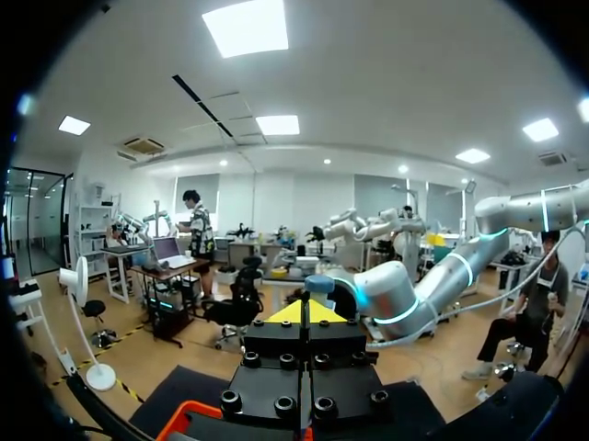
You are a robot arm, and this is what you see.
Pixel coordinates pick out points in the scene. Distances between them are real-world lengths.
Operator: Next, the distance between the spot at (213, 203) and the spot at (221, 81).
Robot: 12.8 feet
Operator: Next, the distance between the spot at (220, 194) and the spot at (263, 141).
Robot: 7.4 feet
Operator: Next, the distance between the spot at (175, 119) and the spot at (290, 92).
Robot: 5.6 feet
